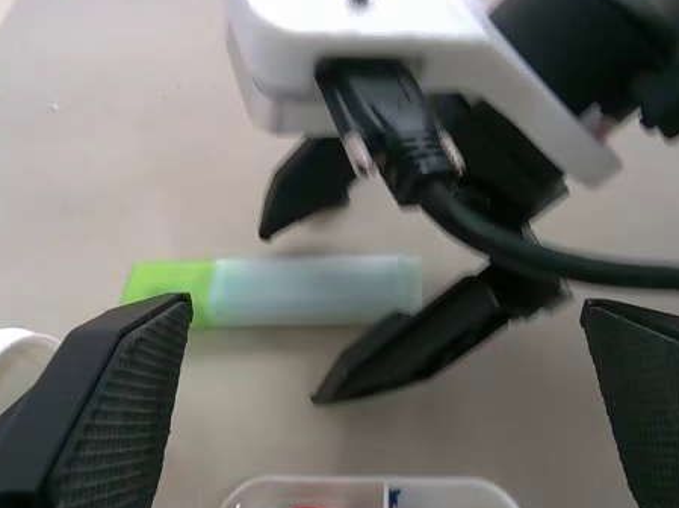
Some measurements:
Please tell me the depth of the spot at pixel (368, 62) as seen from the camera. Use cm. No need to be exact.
Approx. 13 cm

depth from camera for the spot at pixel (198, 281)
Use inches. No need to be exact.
Approx. 10 in

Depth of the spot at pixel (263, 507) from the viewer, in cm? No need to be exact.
Approx. 19 cm

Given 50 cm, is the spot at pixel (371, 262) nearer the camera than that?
Yep

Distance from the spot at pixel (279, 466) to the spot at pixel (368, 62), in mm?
Approx. 133 mm

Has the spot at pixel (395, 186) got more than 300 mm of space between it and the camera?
Nope

